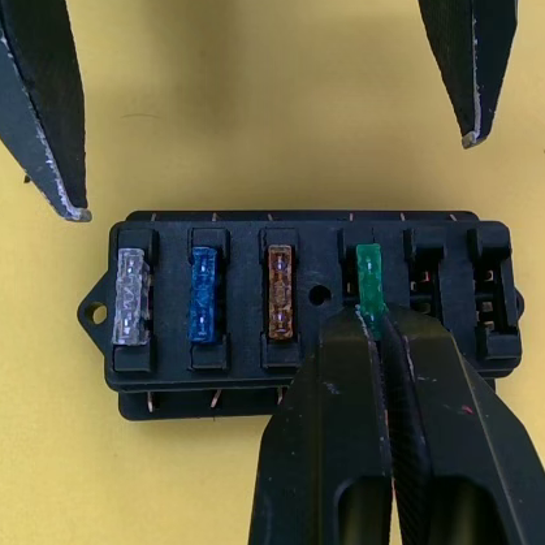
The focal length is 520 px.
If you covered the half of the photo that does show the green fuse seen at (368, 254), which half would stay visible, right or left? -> left
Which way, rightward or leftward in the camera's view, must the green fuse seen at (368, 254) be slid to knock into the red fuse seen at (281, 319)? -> leftward
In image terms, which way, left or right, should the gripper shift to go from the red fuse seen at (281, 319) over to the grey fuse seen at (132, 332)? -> left
